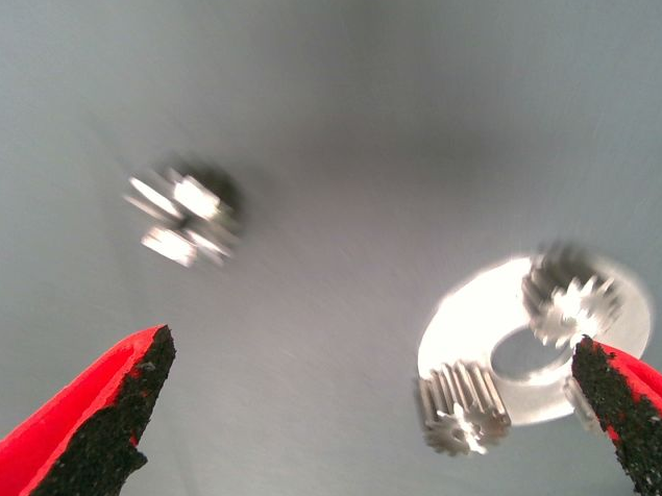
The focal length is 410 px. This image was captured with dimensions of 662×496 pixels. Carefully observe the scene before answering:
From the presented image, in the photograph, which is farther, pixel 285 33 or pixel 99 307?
pixel 99 307

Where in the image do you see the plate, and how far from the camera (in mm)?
[467, 320], 239 mm

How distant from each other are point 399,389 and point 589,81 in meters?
0.204

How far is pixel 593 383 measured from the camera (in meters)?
0.090

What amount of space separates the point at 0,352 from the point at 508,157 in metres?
0.312

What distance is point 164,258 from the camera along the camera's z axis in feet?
0.711

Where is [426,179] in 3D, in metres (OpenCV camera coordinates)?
(0.047, -0.033, 0.198)

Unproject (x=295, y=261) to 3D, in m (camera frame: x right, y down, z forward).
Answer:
(-0.019, 0.007, 0.220)

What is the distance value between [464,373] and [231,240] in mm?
166

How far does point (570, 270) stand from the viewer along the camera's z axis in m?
0.222

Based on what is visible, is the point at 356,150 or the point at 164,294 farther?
the point at 164,294

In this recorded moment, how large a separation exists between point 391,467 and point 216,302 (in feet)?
0.662

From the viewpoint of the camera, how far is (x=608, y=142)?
190mm

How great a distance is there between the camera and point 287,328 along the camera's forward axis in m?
0.243

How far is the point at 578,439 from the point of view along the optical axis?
1.002ft

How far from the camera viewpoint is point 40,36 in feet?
0.539

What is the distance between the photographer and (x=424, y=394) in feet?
0.833

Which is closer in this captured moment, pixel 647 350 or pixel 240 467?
pixel 647 350
